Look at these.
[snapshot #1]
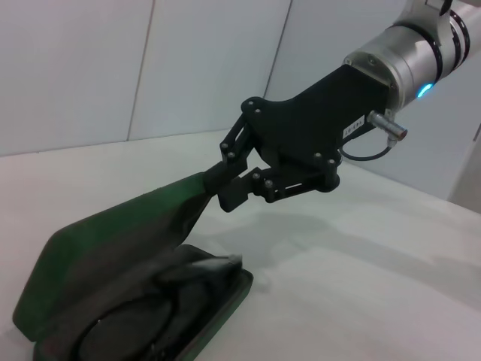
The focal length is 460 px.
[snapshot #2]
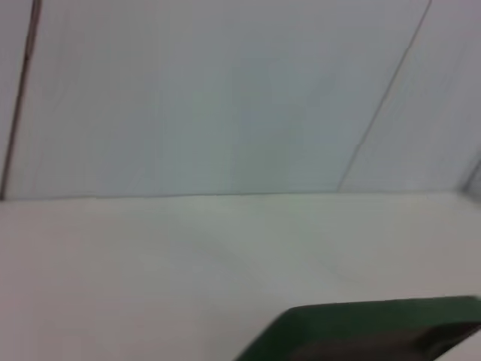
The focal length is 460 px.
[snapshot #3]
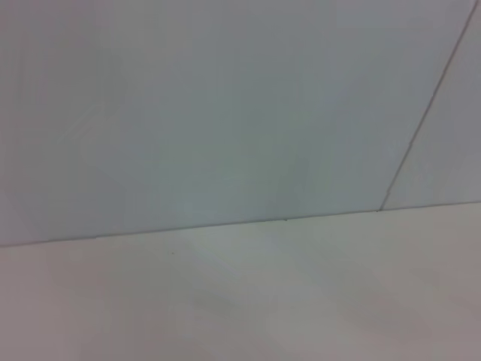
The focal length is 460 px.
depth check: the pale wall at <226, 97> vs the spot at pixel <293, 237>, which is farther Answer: The spot at pixel <293, 237>.
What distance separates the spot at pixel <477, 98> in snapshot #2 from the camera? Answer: 687 millimetres.
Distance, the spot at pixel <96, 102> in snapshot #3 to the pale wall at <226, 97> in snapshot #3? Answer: 89 millimetres.
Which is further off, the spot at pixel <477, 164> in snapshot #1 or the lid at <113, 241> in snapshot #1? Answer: The spot at pixel <477, 164> in snapshot #1.
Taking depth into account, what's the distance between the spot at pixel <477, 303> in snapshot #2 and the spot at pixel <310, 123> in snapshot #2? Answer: 254 millimetres.
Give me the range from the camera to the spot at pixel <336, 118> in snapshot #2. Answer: 500 millimetres.
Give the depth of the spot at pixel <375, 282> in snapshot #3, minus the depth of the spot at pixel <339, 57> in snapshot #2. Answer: -73 millimetres.
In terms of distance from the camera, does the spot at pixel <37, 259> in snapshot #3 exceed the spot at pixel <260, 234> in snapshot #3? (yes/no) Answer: No.
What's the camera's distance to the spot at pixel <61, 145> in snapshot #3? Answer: 278 millimetres.
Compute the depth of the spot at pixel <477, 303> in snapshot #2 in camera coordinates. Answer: 271 millimetres.
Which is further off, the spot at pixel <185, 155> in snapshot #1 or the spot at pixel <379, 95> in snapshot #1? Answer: The spot at pixel <185, 155> in snapshot #1.
